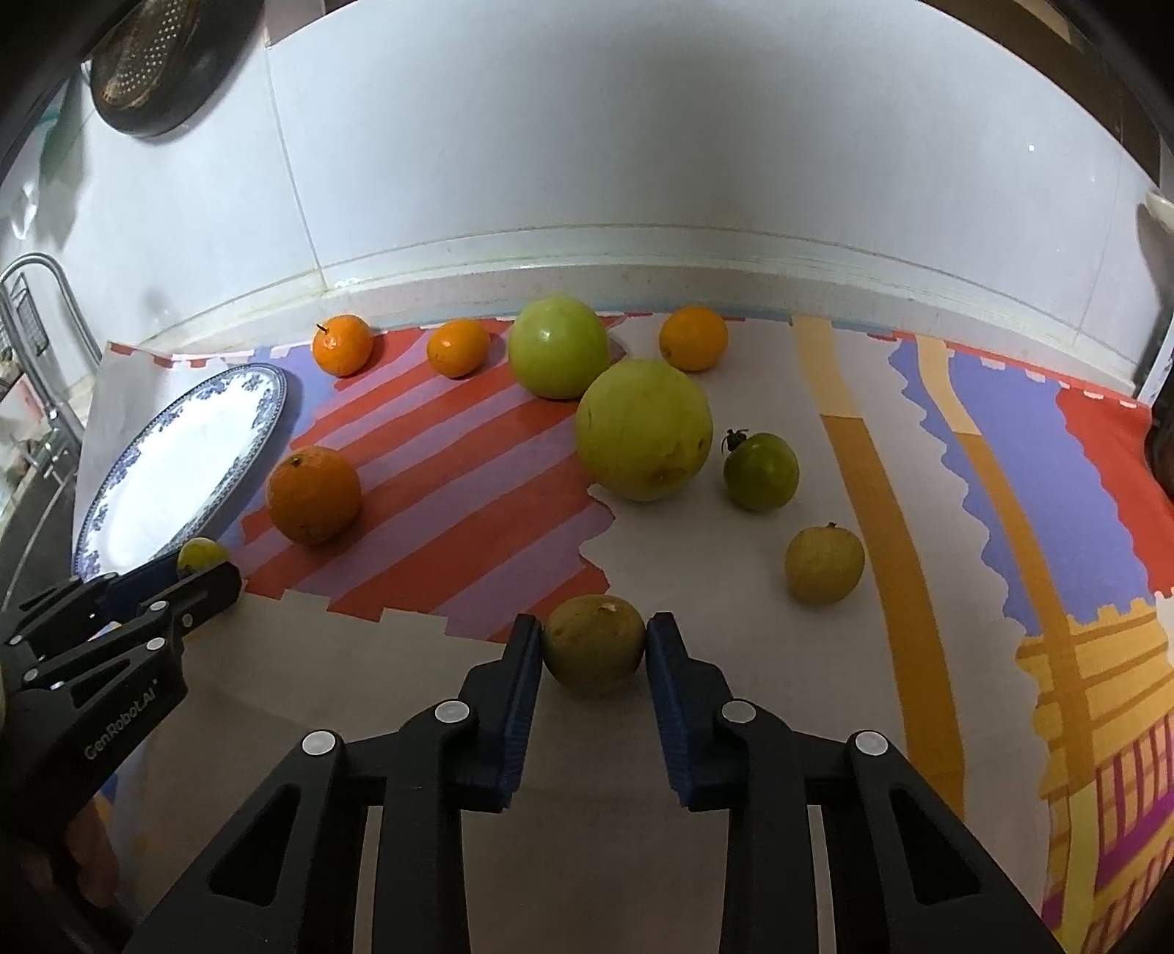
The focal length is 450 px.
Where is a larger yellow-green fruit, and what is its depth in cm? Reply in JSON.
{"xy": [642, 422], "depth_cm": 14.2}
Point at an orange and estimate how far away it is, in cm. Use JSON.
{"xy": [312, 492], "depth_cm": 14.9}
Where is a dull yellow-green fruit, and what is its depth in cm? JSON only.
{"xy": [593, 641], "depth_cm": 10.7}
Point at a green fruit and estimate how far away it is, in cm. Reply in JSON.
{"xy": [556, 346], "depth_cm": 19.1}
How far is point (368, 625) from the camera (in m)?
0.143
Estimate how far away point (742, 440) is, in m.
0.160
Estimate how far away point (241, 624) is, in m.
0.142
